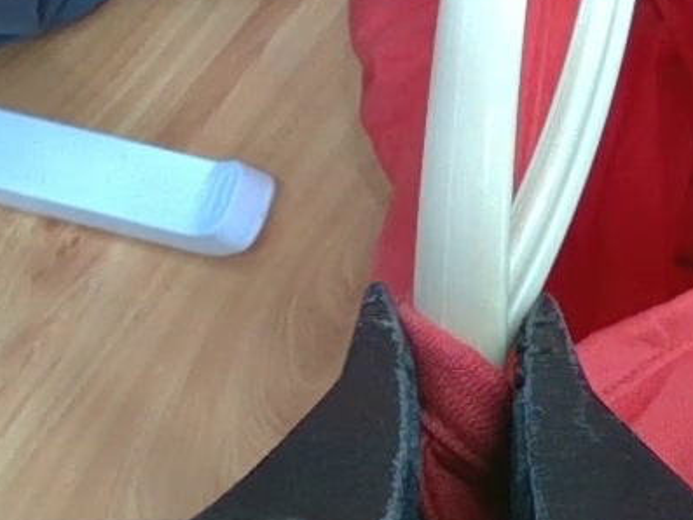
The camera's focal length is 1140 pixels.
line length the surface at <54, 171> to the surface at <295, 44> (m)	0.10
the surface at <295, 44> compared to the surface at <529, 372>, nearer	surface at <529, 372>
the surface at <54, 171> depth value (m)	0.41
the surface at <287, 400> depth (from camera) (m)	0.40
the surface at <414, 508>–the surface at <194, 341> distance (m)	0.33
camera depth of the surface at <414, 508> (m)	0.08
